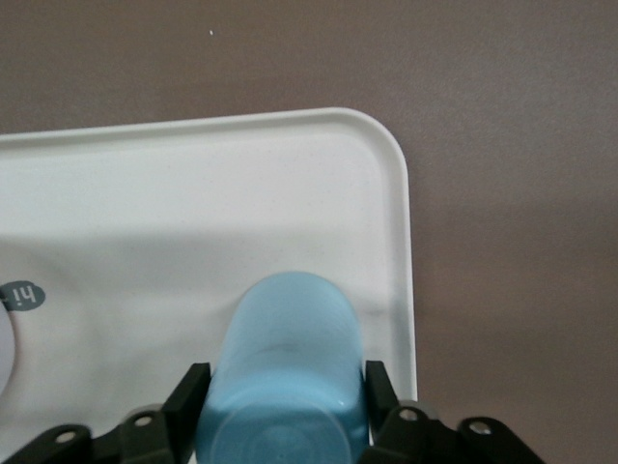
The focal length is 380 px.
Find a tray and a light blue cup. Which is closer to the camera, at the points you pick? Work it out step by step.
Tray: pixel (145, 226), depth: about 18.7 cm
Light blue cup: pixel (286, 396), depth: about 11.5 cm
Depths: 11.5 < 18.7
Closer: light blue cup
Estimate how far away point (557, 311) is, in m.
0.197
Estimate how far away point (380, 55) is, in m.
0.179
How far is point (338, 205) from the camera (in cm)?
18.6
